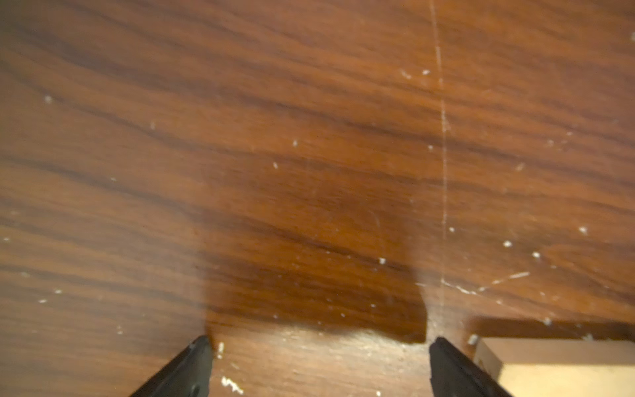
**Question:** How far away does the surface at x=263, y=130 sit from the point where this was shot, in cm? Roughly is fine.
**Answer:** ~8 centimetres

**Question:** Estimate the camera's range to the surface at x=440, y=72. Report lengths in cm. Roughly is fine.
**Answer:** ~8 centimetres

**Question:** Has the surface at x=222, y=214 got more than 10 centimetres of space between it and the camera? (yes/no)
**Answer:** no

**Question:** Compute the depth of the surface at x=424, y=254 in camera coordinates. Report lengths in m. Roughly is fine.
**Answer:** ~0.09 metres

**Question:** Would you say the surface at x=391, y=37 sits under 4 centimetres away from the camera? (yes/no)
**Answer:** no

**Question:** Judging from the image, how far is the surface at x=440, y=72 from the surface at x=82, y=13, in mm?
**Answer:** ~113 millimetres

